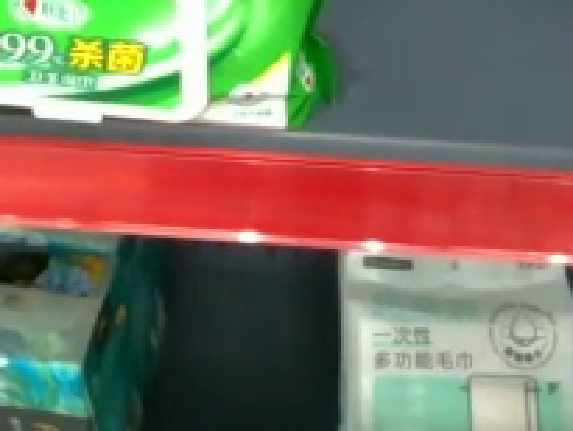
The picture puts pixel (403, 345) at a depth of 0.680 m.
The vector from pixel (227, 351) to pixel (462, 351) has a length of 0.198 m.
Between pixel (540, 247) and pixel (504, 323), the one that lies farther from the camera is pixel (504, 323).
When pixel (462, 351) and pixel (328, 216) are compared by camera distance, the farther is pixel (462, 351).
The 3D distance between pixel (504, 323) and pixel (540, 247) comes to 0.317 m.
